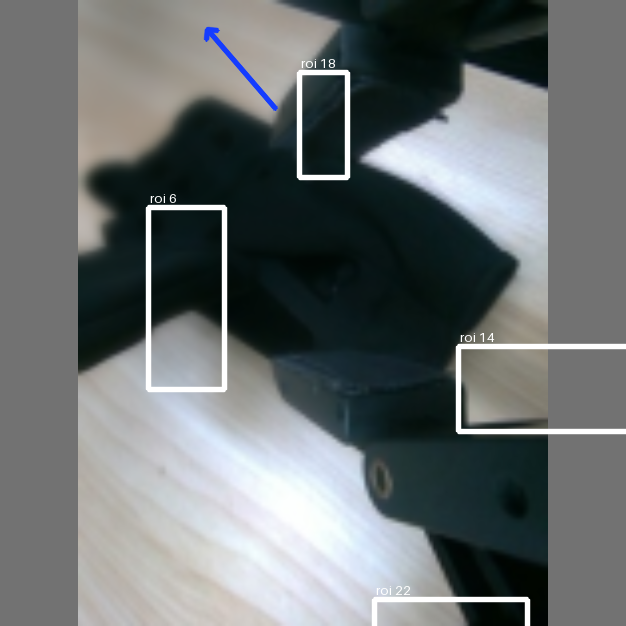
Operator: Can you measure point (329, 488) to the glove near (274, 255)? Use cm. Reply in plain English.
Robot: The segment joining point (329, 488) and the glove near (274, 255) has a length of 9.9cm.
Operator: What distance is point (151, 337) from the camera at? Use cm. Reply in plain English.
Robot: Relative to the camera, point (151, 337) sits at a depth of 22.2cm.
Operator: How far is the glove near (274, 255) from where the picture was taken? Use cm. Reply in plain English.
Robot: The image puts the glove near (274, 255) at a depth of 18.0cm.
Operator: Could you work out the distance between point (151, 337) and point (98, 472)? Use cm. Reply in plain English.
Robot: distance from point (151, 337) to point (98, 472) is roughly 7.6cm
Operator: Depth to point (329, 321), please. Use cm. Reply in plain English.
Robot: The camera depth at point (329, 321) is 16.8cm.
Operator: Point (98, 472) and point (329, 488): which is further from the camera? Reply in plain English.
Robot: Out of point (98, 472) and point (329, 488), the one further from the camera is point (98, 472).
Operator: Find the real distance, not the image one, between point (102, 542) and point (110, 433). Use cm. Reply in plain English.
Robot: distance from point (102, 542) to point (110, 433) is roughly 5.3cm
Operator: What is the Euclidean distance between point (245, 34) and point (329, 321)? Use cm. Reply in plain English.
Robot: From point (245, 34) to point (329, 321) it is 16.9cm.
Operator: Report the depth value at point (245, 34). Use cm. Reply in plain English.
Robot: Looking through the camera, point (245, 34) is about 21.9cm away.
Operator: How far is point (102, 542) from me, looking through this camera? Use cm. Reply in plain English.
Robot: By my estimate, point (102, 542) is 22.0cm from the camera.
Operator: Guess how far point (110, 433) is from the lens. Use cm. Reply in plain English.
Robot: In this image, the depth of point (110, 433) is roughly 22.5cm.
